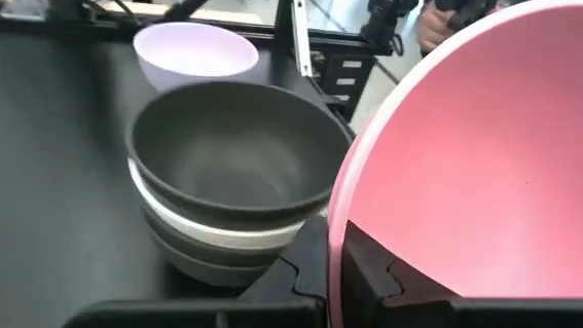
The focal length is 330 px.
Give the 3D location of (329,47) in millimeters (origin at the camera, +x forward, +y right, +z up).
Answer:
(735, 83, 254)

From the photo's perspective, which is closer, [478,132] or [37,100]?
[478,132]

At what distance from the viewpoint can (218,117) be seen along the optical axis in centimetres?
29.1

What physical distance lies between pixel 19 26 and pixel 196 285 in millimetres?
512

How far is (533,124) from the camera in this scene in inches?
5.56

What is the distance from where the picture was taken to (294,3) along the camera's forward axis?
63.2cm

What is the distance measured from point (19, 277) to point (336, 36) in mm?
712

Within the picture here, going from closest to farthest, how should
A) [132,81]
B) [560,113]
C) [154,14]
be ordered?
[560,113] < [132,81] < [154,14]

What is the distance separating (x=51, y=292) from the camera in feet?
0.797

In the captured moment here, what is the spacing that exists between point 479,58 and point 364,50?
0.704 m

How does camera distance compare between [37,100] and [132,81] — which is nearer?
[37,100]

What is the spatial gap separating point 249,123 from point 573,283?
24.3 cm

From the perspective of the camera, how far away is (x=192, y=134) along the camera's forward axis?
0.920 feet

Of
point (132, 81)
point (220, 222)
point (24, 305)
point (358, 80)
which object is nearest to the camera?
point (220, 222)

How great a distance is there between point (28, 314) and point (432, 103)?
28.8 centimetres

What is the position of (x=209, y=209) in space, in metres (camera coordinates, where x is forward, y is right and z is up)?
(0.188, -0.046, -0.026)

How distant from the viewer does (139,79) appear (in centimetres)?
48.0

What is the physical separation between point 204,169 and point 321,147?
0.100 meters

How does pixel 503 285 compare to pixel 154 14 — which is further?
pixel 154 14

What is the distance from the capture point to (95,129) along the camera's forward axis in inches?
15.12

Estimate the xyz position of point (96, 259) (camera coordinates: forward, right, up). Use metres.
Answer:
(0.269, -0.159, -0.078)

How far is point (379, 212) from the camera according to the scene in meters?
0.128

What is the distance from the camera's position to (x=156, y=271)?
0.272m
